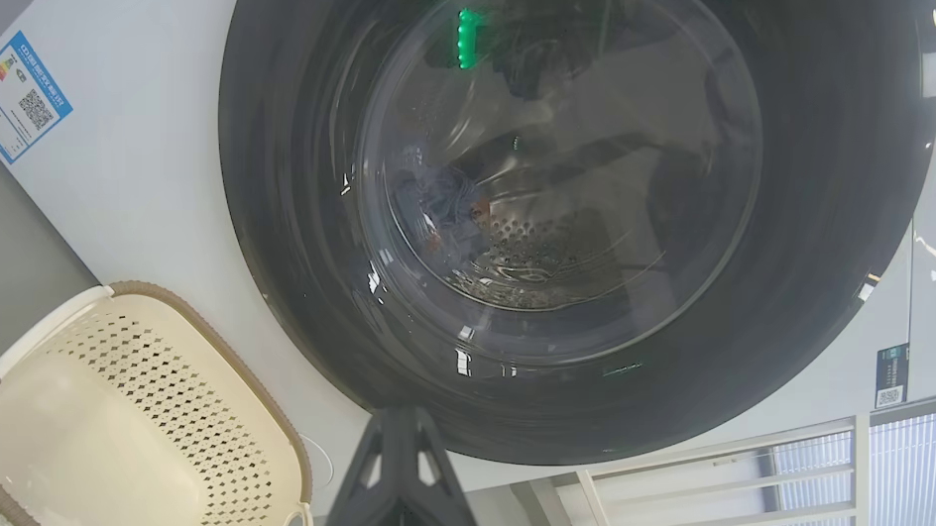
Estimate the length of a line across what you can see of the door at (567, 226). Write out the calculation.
True size ~ 47.3 cm
Edges: (234, 226), (907, 226)
Size in the image = 907 - 234 = 673 px
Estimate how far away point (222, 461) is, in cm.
54.5
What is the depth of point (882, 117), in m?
0.27
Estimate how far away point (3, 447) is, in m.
0.40
